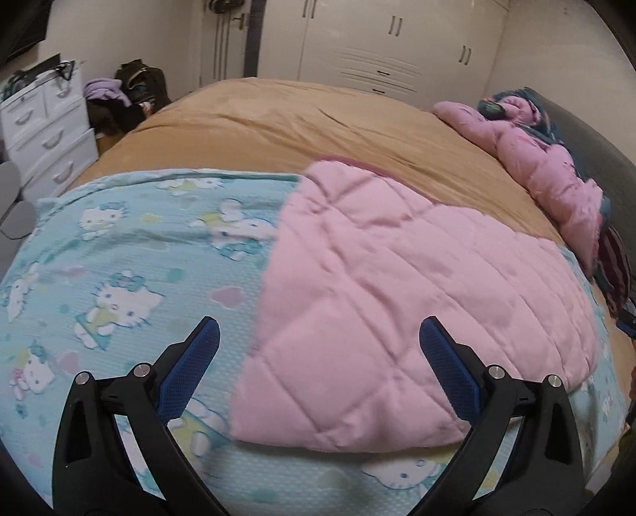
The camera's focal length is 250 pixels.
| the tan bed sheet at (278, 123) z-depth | 0.602 meters |
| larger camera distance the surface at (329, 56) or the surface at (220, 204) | The surface at (329, 56) |
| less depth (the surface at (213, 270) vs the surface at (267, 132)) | The surface at (213, 270) |
